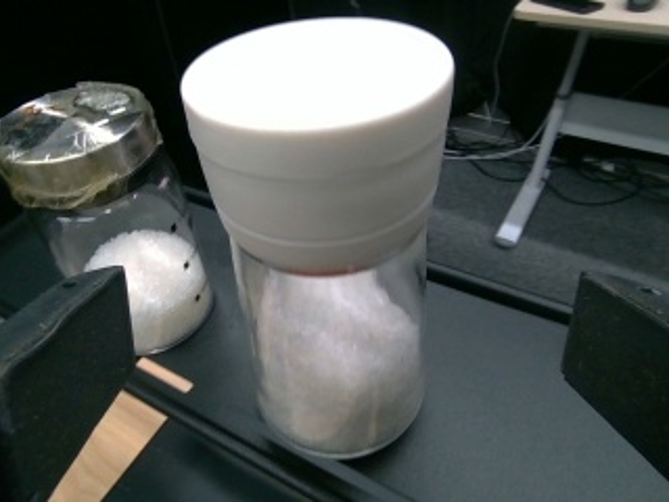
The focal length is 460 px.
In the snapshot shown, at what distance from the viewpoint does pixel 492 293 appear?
0.717ft

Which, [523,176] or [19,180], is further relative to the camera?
[523,176]

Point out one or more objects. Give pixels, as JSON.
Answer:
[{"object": "white-capped jar", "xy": [335, 260]}]

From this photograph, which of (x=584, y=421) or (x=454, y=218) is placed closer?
(x=584, y=421)

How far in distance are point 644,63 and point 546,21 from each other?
1.893ft

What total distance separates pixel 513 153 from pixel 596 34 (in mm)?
550

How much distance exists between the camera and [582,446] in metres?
0.168

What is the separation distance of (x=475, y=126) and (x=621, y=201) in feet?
2.182

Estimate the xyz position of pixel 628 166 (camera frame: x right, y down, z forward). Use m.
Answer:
(1.145, -0.331, 1.838)

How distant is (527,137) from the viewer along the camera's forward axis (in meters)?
1.960

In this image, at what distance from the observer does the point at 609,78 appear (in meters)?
1.540

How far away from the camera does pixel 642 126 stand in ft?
4.956

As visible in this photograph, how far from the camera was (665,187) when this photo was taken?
1783 millimetres

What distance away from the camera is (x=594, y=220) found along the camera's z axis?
5.391 feet

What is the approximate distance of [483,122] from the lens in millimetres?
2044

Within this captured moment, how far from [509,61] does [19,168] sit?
197.3cm

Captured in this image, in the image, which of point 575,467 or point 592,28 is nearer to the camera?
point 575,467

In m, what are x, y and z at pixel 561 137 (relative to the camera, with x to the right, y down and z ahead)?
(0.917, -0.462, 1.893)
